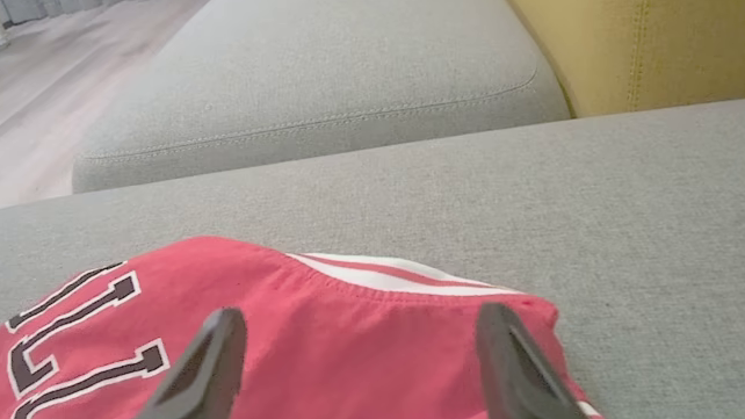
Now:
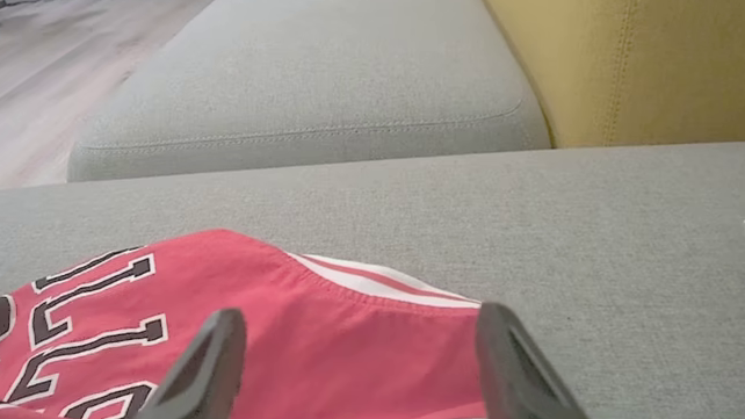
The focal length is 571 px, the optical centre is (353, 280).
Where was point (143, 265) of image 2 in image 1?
[125, 285]
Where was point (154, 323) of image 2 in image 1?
[151, 350]
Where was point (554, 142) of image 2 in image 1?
[573, 111]
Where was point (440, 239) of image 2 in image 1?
[457, 226]
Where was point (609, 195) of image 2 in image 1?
[641, 163]
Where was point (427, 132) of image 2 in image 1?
[438, 113]
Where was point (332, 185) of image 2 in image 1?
[338, 176]
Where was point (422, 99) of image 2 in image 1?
[430, 78]
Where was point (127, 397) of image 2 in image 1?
out of view
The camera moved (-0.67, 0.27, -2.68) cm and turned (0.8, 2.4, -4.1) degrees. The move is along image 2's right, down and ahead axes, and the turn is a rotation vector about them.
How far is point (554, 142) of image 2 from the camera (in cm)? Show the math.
Match in image 1: (573, 111)
Lens distortion: small
Without the rotation = (573, 111) rotated by (-0.8, -2.4, 4.1) degrees = (556, 137)
Disparity in y = 137 - 142 = -5 px, too small to triangulate
Depth by eye ≈ 64.6 cm
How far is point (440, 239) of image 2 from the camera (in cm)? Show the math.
Match in image 1: (457, 226)
Lens distortion: small
Without the rotation = (457, 226) rotated by (-0.8, -2.4, 4.1) degrees = (436, 241)
Disparity in x = 436 - 440 = -4 px, too small to triangulate
Depth by eye ≈ 33.2 cm
